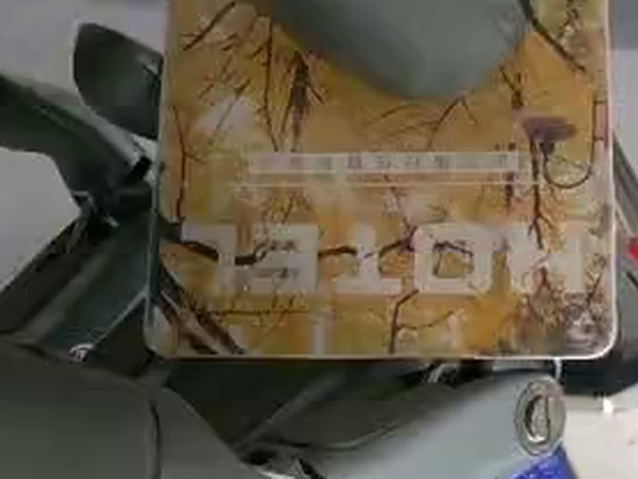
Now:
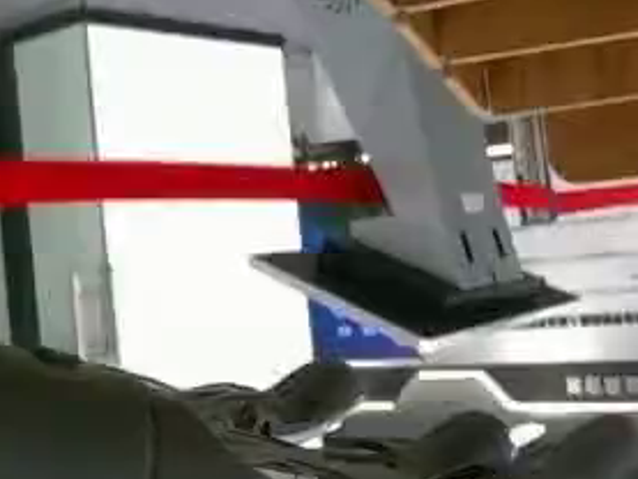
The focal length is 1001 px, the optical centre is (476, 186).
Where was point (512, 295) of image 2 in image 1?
out of view
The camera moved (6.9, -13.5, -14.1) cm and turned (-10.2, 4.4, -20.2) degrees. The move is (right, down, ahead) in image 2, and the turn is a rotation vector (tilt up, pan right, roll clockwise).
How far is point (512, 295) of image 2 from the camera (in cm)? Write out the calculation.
Same point in image 1: out of view, so can't triangulate
Depth by eye ~ 150.2 cm
